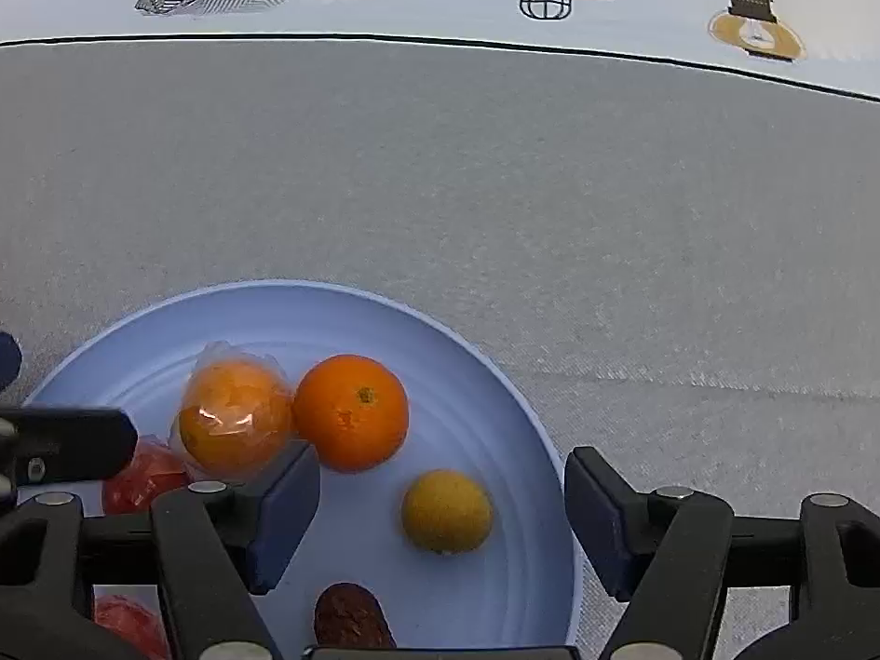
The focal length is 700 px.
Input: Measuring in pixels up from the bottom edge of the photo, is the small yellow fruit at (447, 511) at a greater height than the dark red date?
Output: yes
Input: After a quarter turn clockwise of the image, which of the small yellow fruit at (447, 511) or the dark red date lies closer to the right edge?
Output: the small yellow fruit
